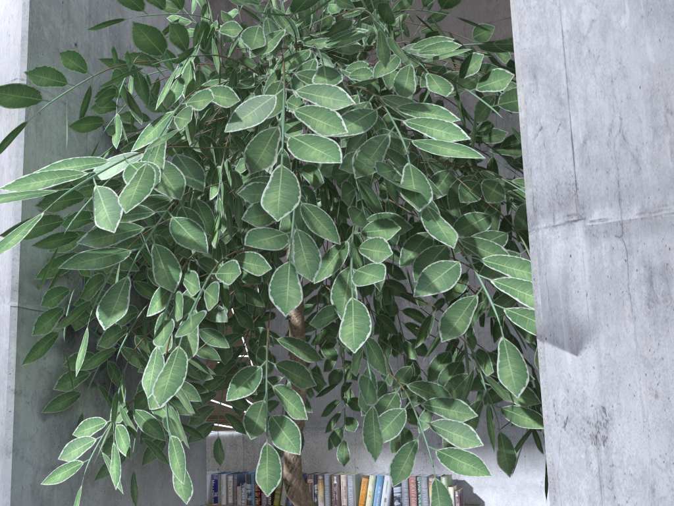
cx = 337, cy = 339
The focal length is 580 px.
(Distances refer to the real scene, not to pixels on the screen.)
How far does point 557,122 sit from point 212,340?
666mm

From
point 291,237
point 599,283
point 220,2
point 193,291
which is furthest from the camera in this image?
point 220,2

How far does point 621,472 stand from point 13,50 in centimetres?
106

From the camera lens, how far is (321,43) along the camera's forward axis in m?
0.74

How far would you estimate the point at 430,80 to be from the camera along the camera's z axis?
29.4 inches

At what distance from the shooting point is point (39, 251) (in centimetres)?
92

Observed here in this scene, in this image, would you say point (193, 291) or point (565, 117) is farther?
point (193, 291)

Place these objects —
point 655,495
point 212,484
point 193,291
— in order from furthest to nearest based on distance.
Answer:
point 212,484, point 193,291, point 655,495

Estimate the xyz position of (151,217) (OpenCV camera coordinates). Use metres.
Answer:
(-0.31, -0.20, 0.96)

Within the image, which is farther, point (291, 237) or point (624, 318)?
point (291, 237)

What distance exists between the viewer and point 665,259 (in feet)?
1.79

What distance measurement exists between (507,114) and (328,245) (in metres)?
1.57

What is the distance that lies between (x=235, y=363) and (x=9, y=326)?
47cm

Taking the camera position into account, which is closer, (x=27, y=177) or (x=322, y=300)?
(x=27, y=177)

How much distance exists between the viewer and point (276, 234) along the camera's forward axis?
612 mm

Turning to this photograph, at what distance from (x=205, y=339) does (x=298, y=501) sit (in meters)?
0.33

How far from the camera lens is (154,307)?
747 millimetres

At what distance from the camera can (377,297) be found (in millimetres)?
1224

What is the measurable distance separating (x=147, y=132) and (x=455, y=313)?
440 millimetres

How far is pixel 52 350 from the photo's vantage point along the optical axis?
927 millimetres

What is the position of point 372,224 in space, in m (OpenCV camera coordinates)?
(0.04, -0.13, 0.67)

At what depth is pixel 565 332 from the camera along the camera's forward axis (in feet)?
1.88

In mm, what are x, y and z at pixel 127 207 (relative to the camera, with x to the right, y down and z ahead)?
(-221, -140, 607)
